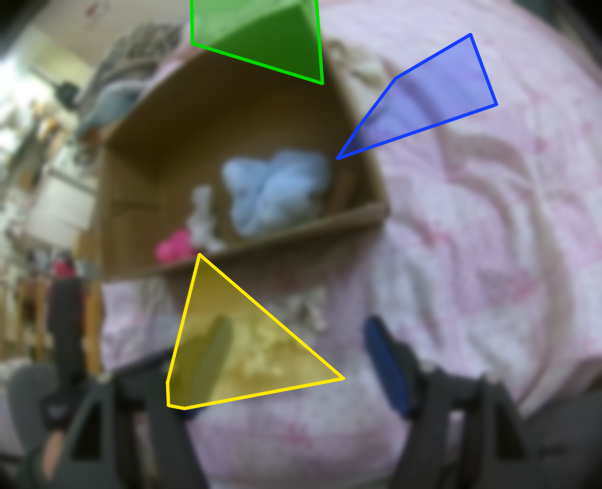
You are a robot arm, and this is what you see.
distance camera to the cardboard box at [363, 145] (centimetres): 11.1
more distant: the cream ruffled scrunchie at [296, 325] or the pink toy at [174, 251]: pink toy
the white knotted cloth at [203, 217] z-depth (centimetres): 23.3
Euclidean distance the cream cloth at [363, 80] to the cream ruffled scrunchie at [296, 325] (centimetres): 27.8
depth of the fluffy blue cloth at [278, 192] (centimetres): 16.2
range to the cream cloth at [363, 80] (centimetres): 23.2
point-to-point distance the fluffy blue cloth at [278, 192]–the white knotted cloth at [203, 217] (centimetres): 11.2
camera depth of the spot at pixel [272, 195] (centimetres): 16.3
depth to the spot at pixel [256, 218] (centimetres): 17.9
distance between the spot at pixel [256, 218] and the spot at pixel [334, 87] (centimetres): 16.3
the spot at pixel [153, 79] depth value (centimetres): 51.3
